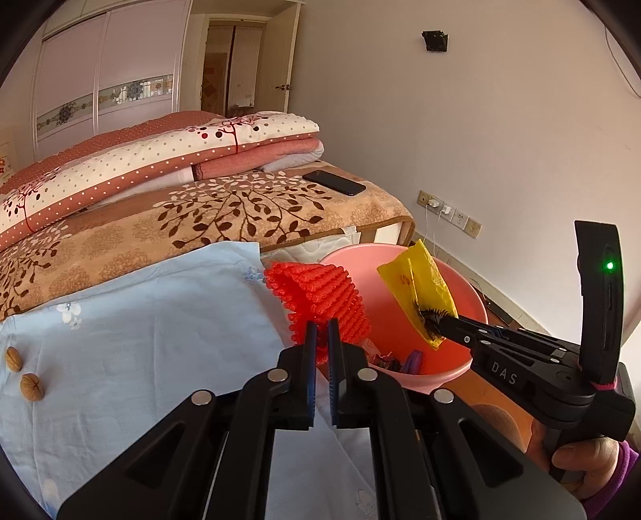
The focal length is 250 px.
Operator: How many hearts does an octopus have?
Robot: An octopus has three hearts.
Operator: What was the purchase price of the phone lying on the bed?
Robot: The photo cannot show that.
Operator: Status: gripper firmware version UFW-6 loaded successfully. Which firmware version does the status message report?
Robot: UFW-6
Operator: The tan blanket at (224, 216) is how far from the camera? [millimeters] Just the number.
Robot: 416
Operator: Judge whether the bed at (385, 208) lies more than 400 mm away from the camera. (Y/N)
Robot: Y
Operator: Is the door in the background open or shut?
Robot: It is open.
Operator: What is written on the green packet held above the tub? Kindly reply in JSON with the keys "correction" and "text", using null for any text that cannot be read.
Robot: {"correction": "The packet is yellow, not green.", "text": null}
